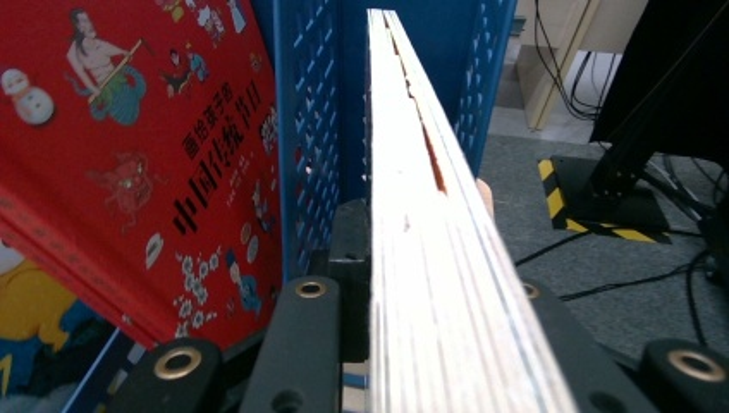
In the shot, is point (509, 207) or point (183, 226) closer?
point (183, 226)

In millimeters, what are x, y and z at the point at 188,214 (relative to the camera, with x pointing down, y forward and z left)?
(3, 153, 72)

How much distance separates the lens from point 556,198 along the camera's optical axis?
1.21m

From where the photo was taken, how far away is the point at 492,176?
4.290 ft

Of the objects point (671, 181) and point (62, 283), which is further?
point (671, 181)

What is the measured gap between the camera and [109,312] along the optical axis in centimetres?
14.7

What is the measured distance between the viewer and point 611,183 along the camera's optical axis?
1.16m

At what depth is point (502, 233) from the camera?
1.14 meters

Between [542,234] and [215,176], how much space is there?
1.14m

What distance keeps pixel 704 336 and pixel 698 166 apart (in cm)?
73.8

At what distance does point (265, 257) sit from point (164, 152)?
9.9 centimetres

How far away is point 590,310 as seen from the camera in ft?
3.16

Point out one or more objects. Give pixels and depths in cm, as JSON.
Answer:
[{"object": "blue rack wall", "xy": [313, 129], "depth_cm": 20.5}, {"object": "red illustrated book", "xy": [147, 162], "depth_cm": 13.1}]

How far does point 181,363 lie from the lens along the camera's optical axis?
0.213 feet

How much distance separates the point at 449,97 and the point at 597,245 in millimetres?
1080

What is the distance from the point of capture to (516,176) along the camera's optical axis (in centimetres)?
130.7

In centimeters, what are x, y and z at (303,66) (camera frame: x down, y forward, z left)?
(-6.5, 17.3, 2.8)

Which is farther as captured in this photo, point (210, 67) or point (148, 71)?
point (210, 67)
